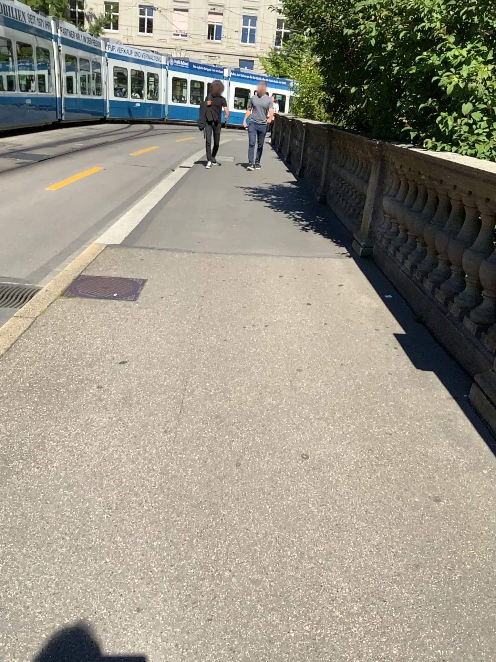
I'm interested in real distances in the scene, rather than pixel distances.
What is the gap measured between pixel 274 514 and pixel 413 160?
304 centimetres

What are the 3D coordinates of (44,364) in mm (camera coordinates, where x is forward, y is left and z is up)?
(2850, 1062, -184)

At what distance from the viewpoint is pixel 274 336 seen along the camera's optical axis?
3365 millimetres

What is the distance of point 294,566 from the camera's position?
1710 mm

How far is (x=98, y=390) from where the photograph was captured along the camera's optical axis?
2643 millimetres

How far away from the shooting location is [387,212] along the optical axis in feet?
15.8

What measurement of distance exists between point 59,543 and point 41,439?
606mm

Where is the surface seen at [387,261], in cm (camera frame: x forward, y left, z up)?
(469, -118, 58)

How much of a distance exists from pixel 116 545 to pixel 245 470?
59cm

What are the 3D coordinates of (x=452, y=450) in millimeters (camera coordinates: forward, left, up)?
(2352, -867, -516)

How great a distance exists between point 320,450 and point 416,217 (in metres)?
2.55

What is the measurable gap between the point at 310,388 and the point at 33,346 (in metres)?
1.53

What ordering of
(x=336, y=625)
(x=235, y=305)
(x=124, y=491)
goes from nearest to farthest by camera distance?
(x=336, y=625), (x=124, y=491), (x=235, y=305)

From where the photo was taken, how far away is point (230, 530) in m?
1.84

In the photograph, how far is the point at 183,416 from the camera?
8.17 feet

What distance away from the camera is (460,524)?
6.33ft

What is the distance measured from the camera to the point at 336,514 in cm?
194

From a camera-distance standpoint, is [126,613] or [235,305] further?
[235,305]

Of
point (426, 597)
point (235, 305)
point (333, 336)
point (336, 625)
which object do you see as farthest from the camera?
point (235, 305)

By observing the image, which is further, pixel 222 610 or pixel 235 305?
pixel 235 305

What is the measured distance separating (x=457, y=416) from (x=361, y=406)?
0.45 m

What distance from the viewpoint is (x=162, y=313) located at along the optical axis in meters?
3.60

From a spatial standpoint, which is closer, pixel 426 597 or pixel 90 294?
pixel 426 597
